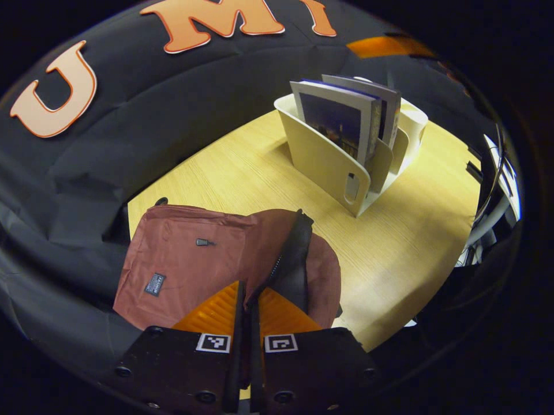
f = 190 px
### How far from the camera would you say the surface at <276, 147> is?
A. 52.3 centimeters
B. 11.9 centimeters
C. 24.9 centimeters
A

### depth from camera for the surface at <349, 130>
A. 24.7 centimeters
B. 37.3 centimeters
A

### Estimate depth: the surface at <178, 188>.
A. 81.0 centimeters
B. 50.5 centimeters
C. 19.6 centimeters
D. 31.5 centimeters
B

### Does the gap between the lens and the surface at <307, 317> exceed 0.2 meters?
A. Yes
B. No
B

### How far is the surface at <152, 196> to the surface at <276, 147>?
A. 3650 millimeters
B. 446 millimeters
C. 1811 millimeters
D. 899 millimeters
B

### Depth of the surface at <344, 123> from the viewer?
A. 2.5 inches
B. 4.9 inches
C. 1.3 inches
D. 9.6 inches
D

